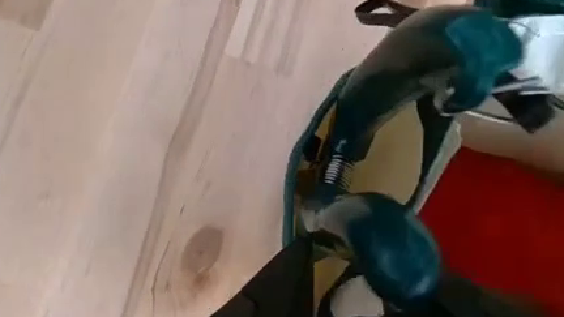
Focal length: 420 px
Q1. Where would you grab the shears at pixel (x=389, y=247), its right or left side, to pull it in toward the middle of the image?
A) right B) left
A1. B

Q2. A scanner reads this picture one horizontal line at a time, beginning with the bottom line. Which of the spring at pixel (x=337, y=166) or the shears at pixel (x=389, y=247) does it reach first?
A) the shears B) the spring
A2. A

